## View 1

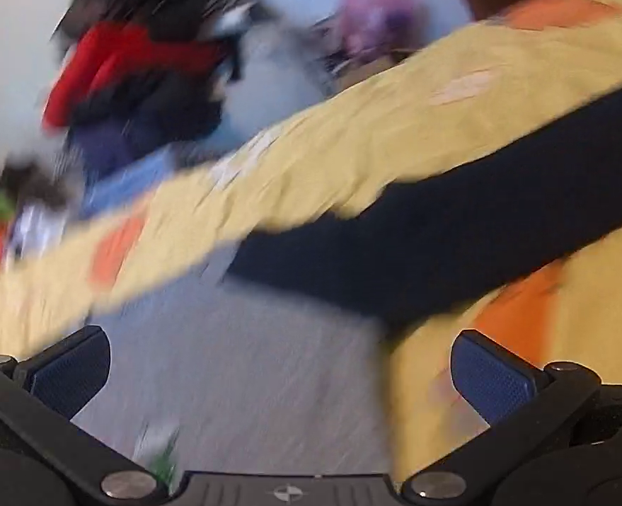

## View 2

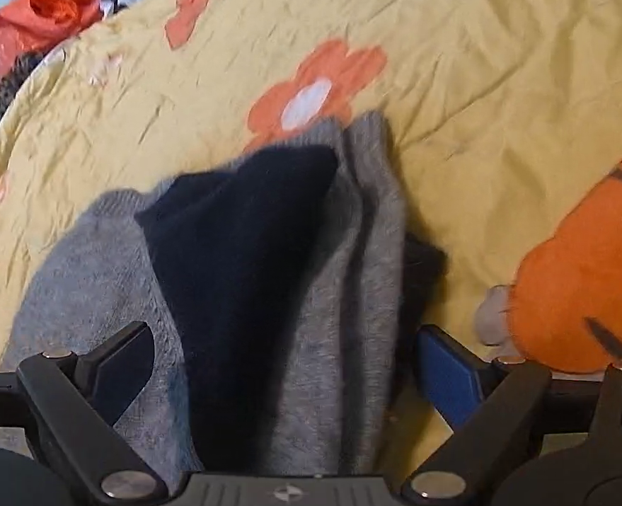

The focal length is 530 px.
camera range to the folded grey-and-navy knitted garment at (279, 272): 6.2 inches
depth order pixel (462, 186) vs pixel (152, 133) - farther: Pixel (152, 133)
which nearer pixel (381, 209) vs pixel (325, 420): Pixel (325, 420)
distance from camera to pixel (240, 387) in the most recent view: 5.6 inches
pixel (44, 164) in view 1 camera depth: 101.4 inches
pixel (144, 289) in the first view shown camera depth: 18.0 inches
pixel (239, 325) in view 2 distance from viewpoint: 5.8 inches
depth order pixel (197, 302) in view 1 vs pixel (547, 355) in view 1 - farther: Pixel (197, 302) in view 1
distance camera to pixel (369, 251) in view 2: 6.1 inches
